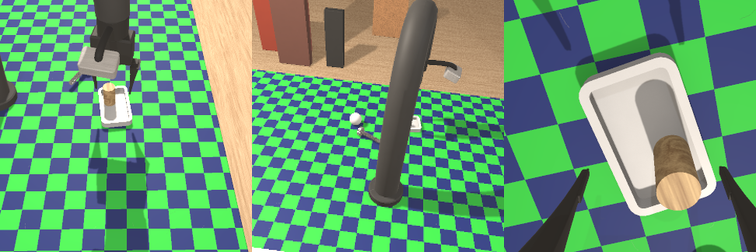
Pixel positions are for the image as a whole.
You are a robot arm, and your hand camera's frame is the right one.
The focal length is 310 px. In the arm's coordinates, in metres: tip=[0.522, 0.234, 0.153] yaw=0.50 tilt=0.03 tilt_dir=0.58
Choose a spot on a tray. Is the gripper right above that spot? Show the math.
Tray: pixel (642, 124)
Where the gripper would land: (651, 123)
Offset right in the picture ≈ -0.007 m
Offset up in the picture ≈ 0.000 m
Picture right, in the arm's axes = (cos(yaw), sin(yaw)) = (cos(0.50), sin(0.50)) = (0.878, 0.479)
Picture up, in the arm's axes = (-sin(yaw), cos(yaw)) = (-0.479, 0.878)
Move = offset right × picture right + offset up × picture up = -0.007 × (0.878, 0.479) + 0.000 × (-0.479, 0.878) = (-0.006, -0.003) m
Goal = tip + move = (0.522, 0.234) + (-0.006, -0.003) = (0.516, 0.231) m
Length of the move = √((-0.006)² + (-0.003)²) = 0.007 m
Lined up (within 0.02 m)? 0.007 < 0.02, so yes
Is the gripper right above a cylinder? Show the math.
Cylinder: pixel (675, 173)
Where the gripper would land: (651, 123)
Offset right in the picture ≈ 0.013 m
Offset up in the picture ≈ -0.010 m
Picture right, in the arm's axes = (cos(yaw), sin(yaw)) = (cos(0.50), sin(0.50)) = (0.878, 0.479)
Picture up, in the arm's axes = (-sin(yaw), cos(yaw)) = (-0.479, 0.878)
Move = offset right × picture right + offset up × picture up = 0.013 × (0.878, 0.479) + (-0.010) × (-0.479, 0.878) = (0.016, -0.003) m
Goal = tip + move = (0.522, 0.234) + (0.016, -0.003) = (0.538, 0.231) m
Length of the move = √(0.016² + (-0.003)²) = 0.016 m
Lined up (within 0.02 m)? 0.016 < 0.02, so yes
